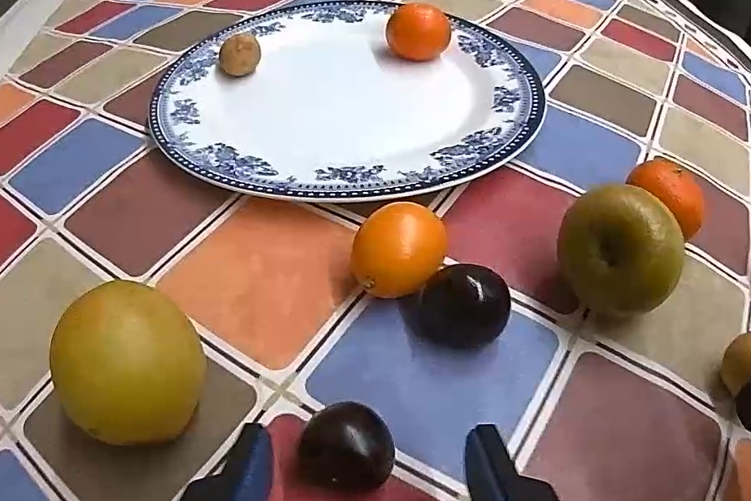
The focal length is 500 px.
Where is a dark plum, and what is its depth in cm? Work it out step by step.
Location: (345, 457)
Edge pixels: (296, 448), (395, 448)
Apparent size = 395 - 296 = 99 px
Actual size ~ 2.8 cm
Distance from the camera = focal length * actual size / apparent size = 500 * 2.8 / 99 = 14.1 cm
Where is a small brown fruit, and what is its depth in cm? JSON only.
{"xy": [240, 54], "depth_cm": 26.1}
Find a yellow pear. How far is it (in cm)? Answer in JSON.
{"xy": [126, 363], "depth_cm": 12.3}
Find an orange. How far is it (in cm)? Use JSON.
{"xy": [416, 32], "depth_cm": 26.7}
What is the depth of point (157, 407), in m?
0.128
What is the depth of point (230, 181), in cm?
20.3
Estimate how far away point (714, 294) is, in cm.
18.9
